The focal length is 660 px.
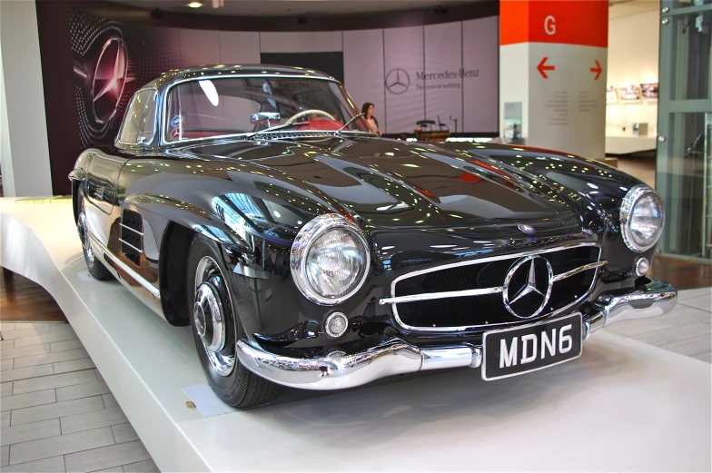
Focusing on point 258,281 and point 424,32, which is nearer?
point 258,281

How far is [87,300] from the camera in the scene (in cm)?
314

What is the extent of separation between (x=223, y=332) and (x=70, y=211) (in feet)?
14.4

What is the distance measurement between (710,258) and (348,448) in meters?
4.50

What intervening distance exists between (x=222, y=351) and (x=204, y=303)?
0.52ft

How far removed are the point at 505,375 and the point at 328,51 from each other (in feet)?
43.6

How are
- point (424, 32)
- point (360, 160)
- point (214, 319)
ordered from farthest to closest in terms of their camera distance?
point (424, 32), point (360, 160), point (214, 319)

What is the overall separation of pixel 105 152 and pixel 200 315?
65.1 inches

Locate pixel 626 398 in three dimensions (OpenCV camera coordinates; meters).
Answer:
(0.86, 0.52, 2.09)

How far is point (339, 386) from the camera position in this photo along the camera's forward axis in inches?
66.1

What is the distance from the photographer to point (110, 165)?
3.02 m

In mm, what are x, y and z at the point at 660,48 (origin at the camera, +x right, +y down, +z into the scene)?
(2571, -1586, 5527)

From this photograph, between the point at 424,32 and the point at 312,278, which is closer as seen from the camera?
the point at 312,278

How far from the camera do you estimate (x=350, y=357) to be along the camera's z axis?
167 cm

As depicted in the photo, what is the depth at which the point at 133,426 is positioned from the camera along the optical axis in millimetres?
2234

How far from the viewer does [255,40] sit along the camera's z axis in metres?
13.9

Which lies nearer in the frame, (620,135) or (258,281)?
(258,281)

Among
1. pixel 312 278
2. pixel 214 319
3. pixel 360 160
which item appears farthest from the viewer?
pixel 360 160

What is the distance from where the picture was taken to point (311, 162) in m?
2.28

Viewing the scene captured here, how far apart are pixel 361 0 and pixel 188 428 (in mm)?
12209

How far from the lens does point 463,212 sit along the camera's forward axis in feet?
6.44

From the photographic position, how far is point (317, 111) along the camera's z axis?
3.06 metres

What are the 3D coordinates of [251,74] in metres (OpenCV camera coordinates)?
(-0.48, -0.74, 2.99)
